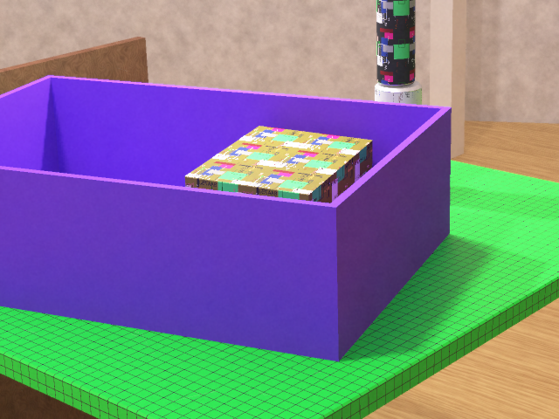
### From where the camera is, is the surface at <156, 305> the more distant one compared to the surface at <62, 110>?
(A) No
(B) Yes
(A) No

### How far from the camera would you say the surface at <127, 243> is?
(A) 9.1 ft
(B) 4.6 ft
(B) 4.6 ft

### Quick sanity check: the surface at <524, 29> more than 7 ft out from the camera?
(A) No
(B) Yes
(B) Yes

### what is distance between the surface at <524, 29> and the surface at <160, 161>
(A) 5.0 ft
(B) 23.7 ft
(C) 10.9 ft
(C) 10.9 ft

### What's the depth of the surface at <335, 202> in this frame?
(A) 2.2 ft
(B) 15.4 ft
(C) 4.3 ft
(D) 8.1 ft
(C) 4.3 ft

